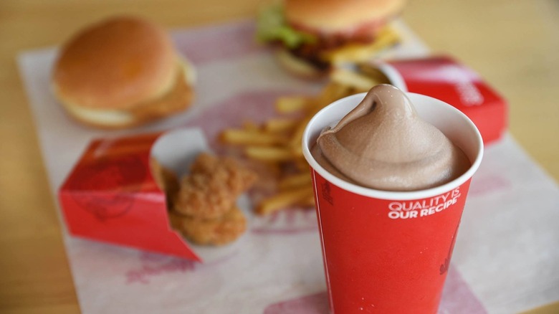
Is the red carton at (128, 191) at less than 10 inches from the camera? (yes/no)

no

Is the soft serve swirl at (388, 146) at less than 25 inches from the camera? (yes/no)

yes

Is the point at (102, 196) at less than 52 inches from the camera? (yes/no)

yes

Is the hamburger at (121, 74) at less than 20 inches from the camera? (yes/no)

no

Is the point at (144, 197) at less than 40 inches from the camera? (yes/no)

yes

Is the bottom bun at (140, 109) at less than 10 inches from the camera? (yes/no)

no

